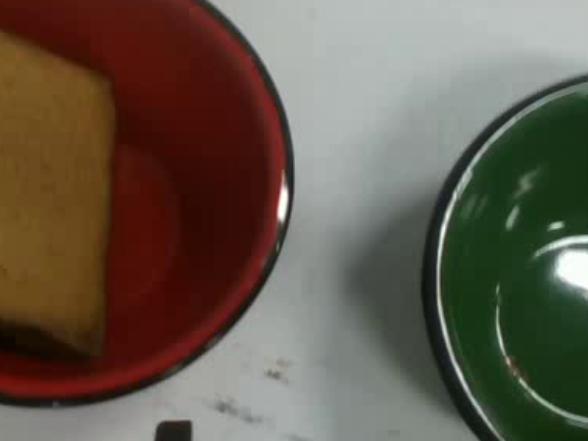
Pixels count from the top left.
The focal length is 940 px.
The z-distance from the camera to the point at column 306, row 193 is 13.6 inches.
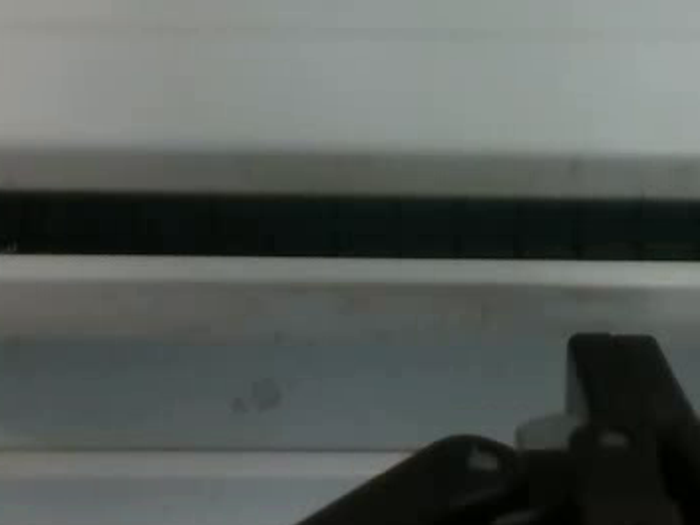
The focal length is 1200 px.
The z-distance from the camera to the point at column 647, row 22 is 7.4 inches.
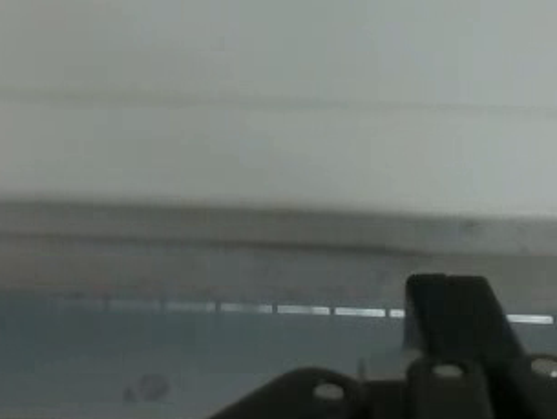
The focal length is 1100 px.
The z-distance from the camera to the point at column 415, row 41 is 8.2 inches.
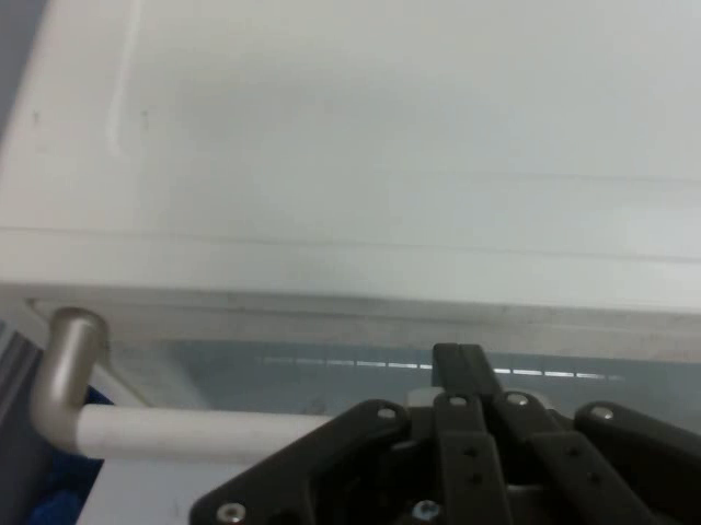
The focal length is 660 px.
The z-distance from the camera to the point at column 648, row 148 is 10.3 inches.
